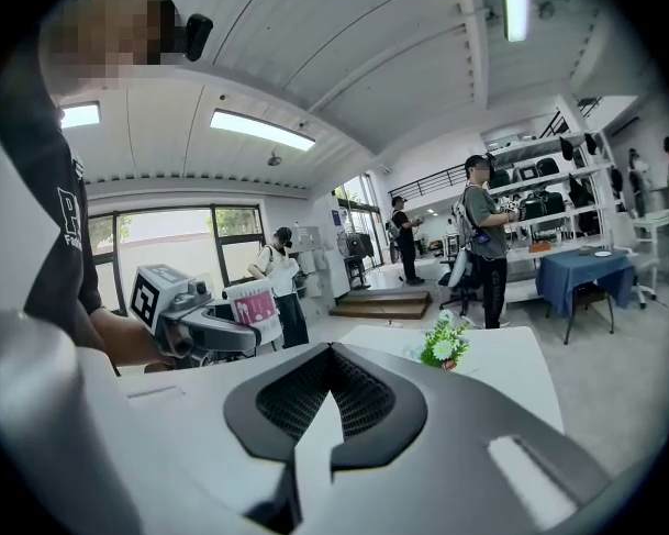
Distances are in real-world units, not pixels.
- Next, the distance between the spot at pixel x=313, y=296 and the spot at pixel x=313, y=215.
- 2.02 metres
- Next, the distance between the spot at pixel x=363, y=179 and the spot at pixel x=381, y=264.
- 3.04 metres
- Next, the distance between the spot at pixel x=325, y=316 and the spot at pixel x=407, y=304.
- 1.59 metres
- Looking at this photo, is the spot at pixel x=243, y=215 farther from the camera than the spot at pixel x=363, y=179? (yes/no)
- no
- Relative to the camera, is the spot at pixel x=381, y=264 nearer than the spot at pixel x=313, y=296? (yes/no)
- no
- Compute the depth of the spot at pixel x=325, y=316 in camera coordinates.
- 3.27 metres
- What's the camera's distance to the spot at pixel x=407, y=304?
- 2.47 metres
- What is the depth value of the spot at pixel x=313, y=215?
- 3.94 metres
